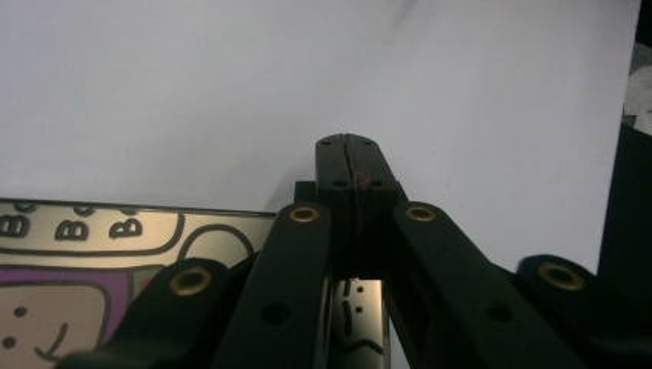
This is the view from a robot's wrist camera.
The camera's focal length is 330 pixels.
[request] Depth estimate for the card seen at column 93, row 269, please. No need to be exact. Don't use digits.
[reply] ninety millimetres
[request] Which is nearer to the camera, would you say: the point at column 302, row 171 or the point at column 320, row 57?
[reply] the point at column 302, row 171
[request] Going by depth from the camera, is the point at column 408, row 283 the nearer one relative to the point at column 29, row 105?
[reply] yes
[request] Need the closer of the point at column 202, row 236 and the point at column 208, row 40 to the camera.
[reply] the point at column 202, row 236
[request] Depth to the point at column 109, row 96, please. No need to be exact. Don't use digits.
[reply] one hundred twenty-two millimetres
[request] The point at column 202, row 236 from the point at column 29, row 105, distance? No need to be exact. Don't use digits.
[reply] eighty-four millimetres
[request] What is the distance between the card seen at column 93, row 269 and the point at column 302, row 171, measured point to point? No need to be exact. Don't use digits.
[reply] sixty-six millimetres
